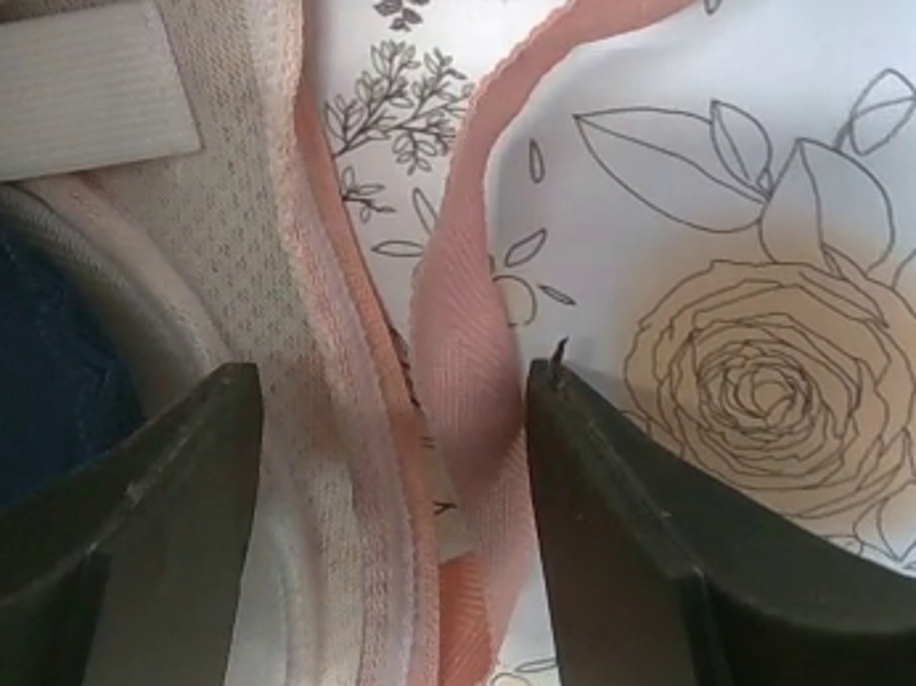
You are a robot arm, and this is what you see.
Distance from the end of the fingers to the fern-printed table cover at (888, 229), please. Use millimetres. It measures 68 millimetres.
